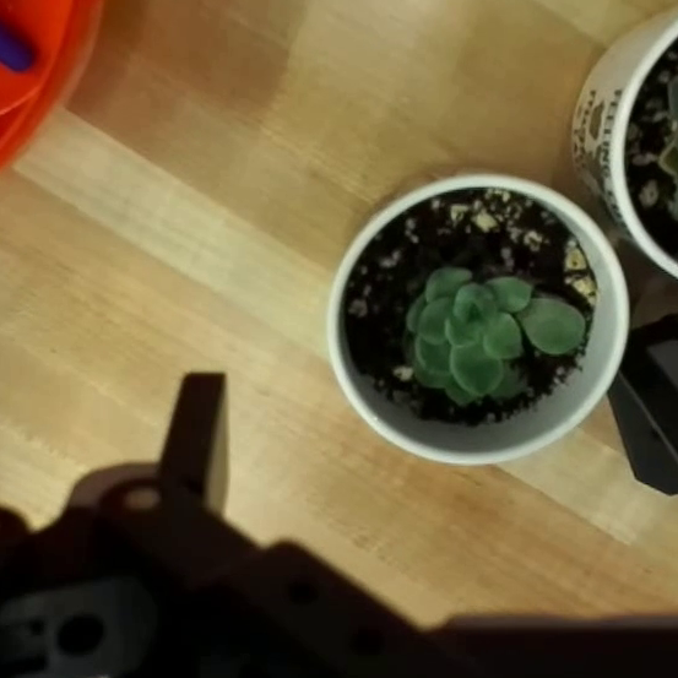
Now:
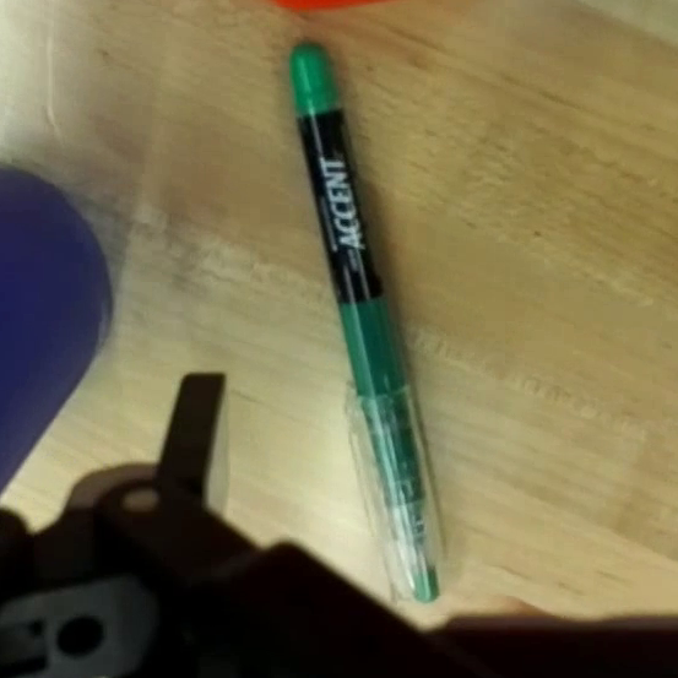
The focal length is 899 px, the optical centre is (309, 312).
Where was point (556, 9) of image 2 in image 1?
[68, 214]
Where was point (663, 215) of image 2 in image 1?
[132, 350]
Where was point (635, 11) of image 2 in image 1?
[116, 223]
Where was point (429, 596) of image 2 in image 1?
out of view
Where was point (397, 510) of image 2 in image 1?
out of view
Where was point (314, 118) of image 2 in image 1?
out of view
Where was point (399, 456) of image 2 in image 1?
out of view
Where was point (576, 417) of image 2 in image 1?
[76, 471]
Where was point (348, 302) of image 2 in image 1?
out of view
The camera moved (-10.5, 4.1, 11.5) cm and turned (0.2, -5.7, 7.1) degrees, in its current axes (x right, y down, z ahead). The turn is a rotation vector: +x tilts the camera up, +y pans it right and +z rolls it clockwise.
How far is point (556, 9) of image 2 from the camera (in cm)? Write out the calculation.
Same point in image 1: (68, 214)
Lens distortion: small
Without the rotation = (68, 214) rotated by (-0.2, 5.7, -7.1) degrees = (152, 244)
Parallax in x = 152 − 556 = -404 px
Pixels from centre = 152 − 309 = -157 px
Depth = (focal length × move right − pixels from centre × move ahead) / parallax = (899 × (-10.5) − (-157) × 11.5) / (-404) = (-9439.5 − (-1805.5)) / (-404) = -7634 / (-404) = 18.9 cm
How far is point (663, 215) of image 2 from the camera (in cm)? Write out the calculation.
Same point in image 1: (132, 350)
Lens distortion: small
Without the rotation = (132, 350) rotated by (-0.2, 5.7, -7.1) degrees = (229, 368)
Parallax in x = 229 − 663 = -434 px
Pixels from centre = 229 − 309 = -80 px
Depth = (focal length × move right − pixels from centre × move ahead) / parallax = (899 × (-10.5) − (-80) × 11.5) / (-434) = (-9439.5 − (-920)) / (-434) = -8519.5 / (-434) = 19.6 cm
